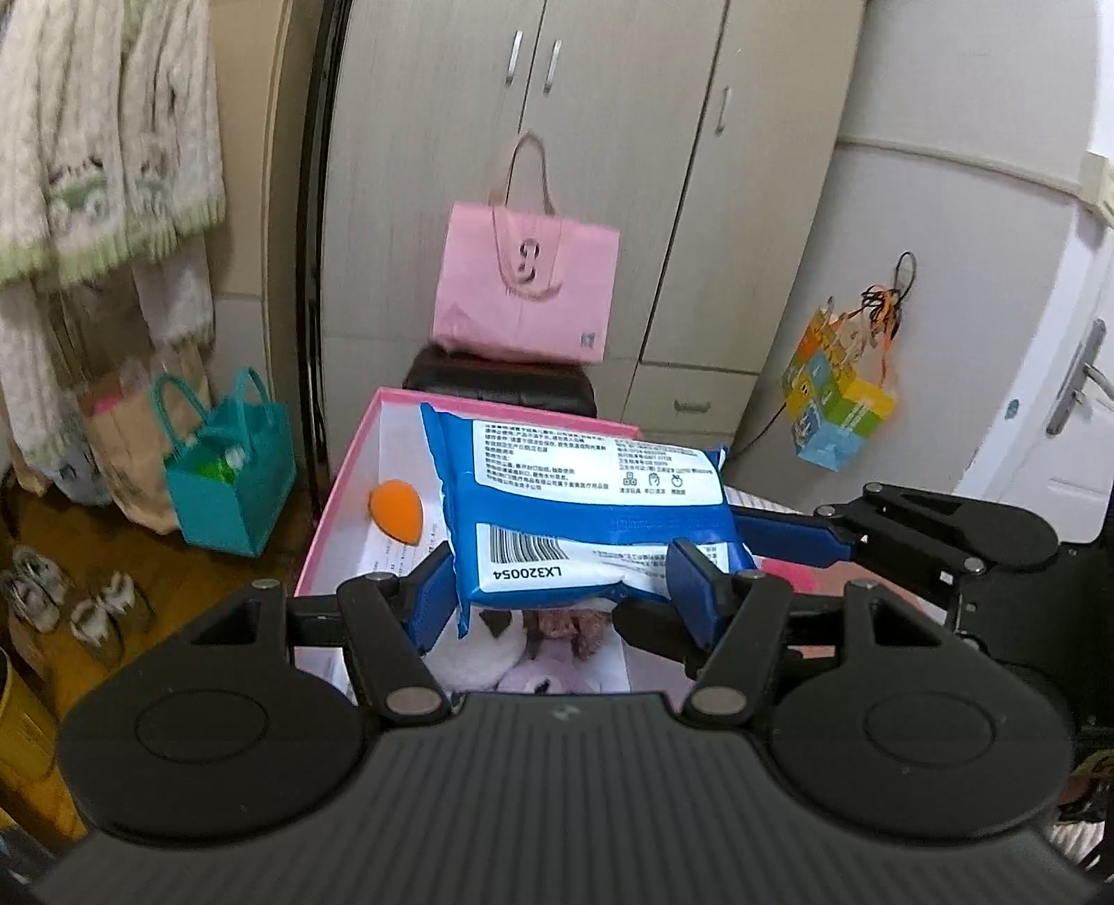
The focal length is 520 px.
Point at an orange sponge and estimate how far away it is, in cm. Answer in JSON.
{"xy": [395, 512], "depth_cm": 38.4}
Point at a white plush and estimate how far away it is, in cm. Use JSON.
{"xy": [474, 658], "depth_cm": 26.8}
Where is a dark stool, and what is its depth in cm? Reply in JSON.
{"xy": [498, 380], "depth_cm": 93.2}
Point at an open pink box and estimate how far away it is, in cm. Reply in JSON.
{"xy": [342, 489], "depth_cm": 29.3}
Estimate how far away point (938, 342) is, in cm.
71.2
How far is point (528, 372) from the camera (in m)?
0.959
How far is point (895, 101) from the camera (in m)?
0.772
